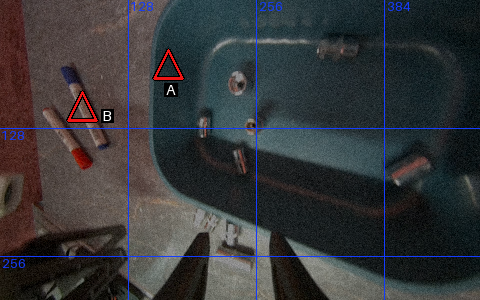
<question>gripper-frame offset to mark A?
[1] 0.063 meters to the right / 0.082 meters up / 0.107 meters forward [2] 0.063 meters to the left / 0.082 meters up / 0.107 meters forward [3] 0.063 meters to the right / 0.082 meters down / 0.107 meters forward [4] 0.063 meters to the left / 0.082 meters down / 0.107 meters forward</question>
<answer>[2] 0.063 meters to the left / 0.082 meters up / 0.107 meters forward</answer>
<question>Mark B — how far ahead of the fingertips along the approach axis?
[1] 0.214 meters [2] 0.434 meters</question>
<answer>[1] 0.214 meters</answer>
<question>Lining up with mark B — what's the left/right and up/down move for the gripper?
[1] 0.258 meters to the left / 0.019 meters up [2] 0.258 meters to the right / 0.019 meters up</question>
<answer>[1] 0.258 meters to the left / 0.019 meters up</answer>
